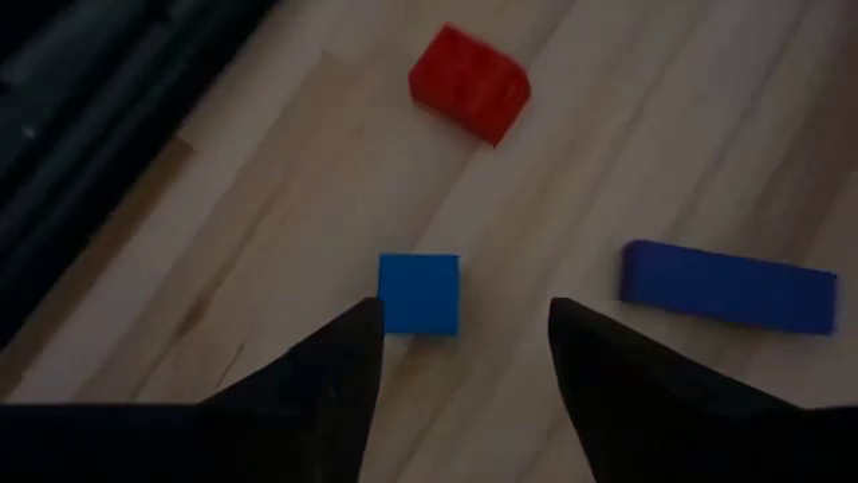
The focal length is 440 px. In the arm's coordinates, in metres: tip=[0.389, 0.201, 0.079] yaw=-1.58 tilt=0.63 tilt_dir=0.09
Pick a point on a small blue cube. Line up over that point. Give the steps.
Small blue cube: pixel (418, 293)
Where the gripper would land: (469, 339)
Error right in the picture ≈ -0.018 m
Error up in the picture ≈ 0.015 m
Picture right, in the arm's axes = (cos(yaw), sin(yaw)) = (cos(-1.58), sin(-1.58)) = (-0.009, -1.000)
Picture up, in the arm's axes = (-sin(yaw), cos(yaw)) = (1.000, -0.009)
Move = error right · picture right + error up · picture up = -0.018 · (-0.009, -1.000) + 0.015 · (1.000, -0.009) = (0.015, 0.018) m
Target = tip + move = (0.389, 0.201) + (0.015, 0.018) = (0.404, 0.219) m
Distance to move = √(0.015² + 0.018²) = 0.023 m
Lined up to begin with (within 0.02 m)? 0.023 ≥ 0.02, so no
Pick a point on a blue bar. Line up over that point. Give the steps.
Blue bar: pixel (728, 286)
Where the gripper would land: (469, 339)
Error right in the picture ≈ 0.097 m
Error up in the picture ≈ 0.018 m
Picture right, in the arm's axes = (cos(yaw), sin(yaw)) = (cos(-1.58), sin(-1.58)) = (-0.009, -1.000)
Picture up, in the arm's axes = (-sin(yaw), cos(yaw)) = (1.000, -0.009)
Move = error right · picture right + error up · picture up = 0.097 · (-0.009, -1.000) + 0.018 · (1.000, -0.009) = (0.017, -0.097) m
Target = tip + move = (0.389, 0.201) + (0.017, -0.097) = (0.406, 0.104) m
Distance to move = √(0.017² + (-0.097)²) = 0.098 m
Lined up to begin with (within 0.02 m)? 0.098 ≥ 0.02, so no
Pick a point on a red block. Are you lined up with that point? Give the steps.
Red block: pixel (469, 81)
Where the gripper would land: (469, 339)
Error right in the picture ≈ 0.002 m
Error up in the picture ≈ 0.105 m
Picture right, in the arm's axes = (cos(yaw), sin(yaw)) = (cos(-1.58), sin(-1.58)) = (-0.009, -1.000)
Picture up, in the arm's axes = (-sin(yaw), cos(yaw)) = (1.000, -0.009)
Move = error right · picture right + error up · picture up = 0.002 · (-0.009, -1.000) + 0.105 · (1.000, -0.009) = (0.105, -0.003) m
Target = tip + move = (0.389, 0.201) + (0.105, -0.003) = (0.494, 0.198) m
Distance to move = √(0.105² + (-0.003)²) = 0.105 m
Lined up (within 0.02 m)? 0.105 ≥ 0.02, so no
